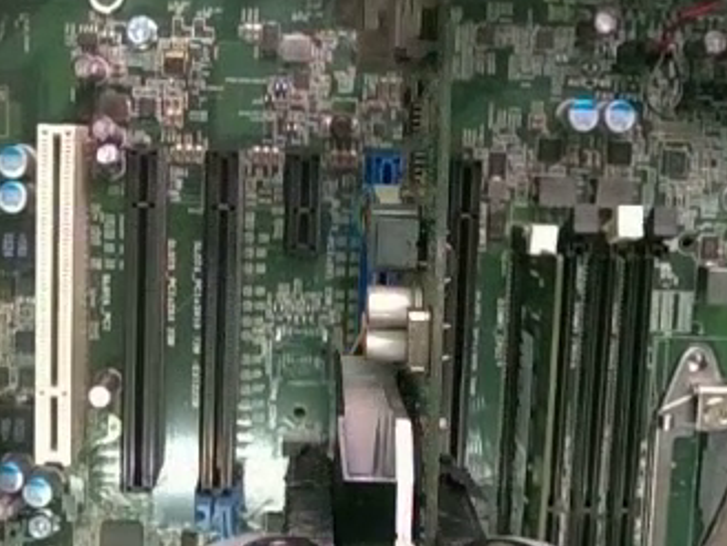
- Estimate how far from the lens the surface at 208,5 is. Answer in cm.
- 22.0cm
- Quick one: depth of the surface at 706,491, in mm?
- 245mm
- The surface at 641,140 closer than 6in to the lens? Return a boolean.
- false
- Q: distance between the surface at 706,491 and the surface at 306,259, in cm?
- 12.7cm
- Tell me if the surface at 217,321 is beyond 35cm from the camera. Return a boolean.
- false
